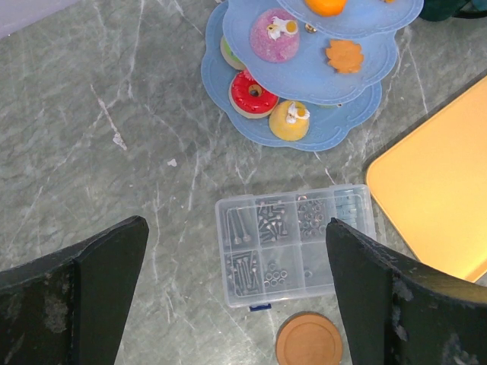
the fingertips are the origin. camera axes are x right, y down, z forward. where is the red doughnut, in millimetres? (15, -126, 286)
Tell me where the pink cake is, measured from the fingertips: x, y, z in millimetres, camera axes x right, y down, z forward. (33, -168, 188)
